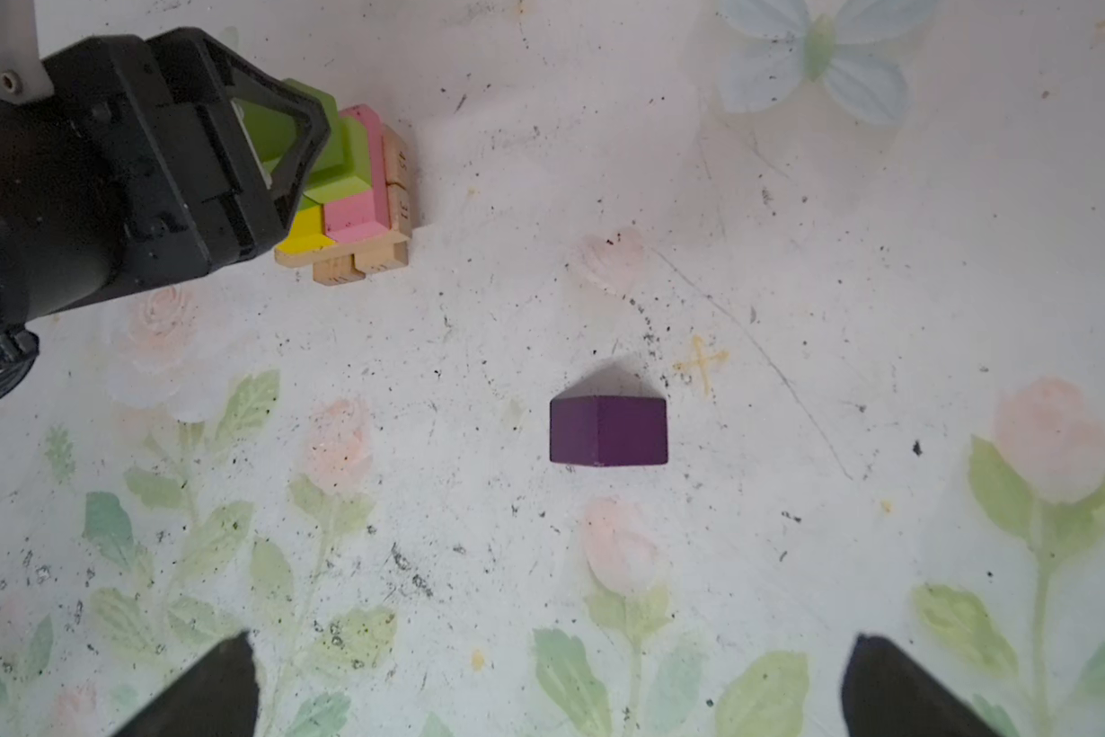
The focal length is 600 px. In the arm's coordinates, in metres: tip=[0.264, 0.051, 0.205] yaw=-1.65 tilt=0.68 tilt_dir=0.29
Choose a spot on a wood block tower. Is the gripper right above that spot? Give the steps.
Wood block tower: pixel (358, 203)
Going straight down, the gripper lands at: (663, 509)
Offset right in the image ≈ -0.138 m
Offset up in the image ≈ 0.137 m
Image right, in the arm's axes = (cos(yaw), sin(yaw)) = (cos(-1.65), sin(-1.65)) = (-0.079, -0.997)
Image up, in the arm's axes = (-sin(yaw), cos(yaw)) = (0.997, -0.079)
Move = offset right · image right + offset up · image up = -0.138 · (-0.079, -0.997) + 0.137 · (0.997, -0.079) = (0.147, 0.127) m
Goal = tip + move = (0.264, 0.051) + (0.147, 0.127) = (0.411, 0.178) m
Length of the move = √(0.147² + 0.127²) = 0.194 m
Lined up (within 0.02 m)? 0.194 ≥ 0.02, so no
